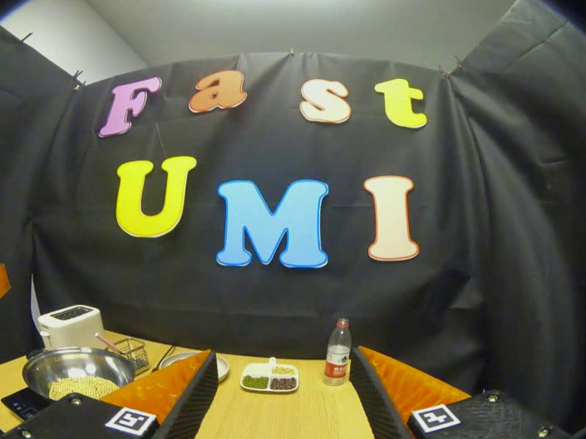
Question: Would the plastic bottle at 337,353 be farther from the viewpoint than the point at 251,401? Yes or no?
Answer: yes

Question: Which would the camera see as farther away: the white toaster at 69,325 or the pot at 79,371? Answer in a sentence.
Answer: In terms of distance to the camera, between the white toaster at 69,325 and the pot at 79,371 the larger belongs to the white toaster.

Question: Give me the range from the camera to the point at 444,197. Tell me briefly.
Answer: The point at 444,197 is at a depth of 82.6 cm.

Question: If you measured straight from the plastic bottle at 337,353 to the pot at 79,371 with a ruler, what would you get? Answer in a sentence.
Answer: Measured point to point, the plastic bottle at 337,353 and the pot at 79,371 are 68.2 cm apart.

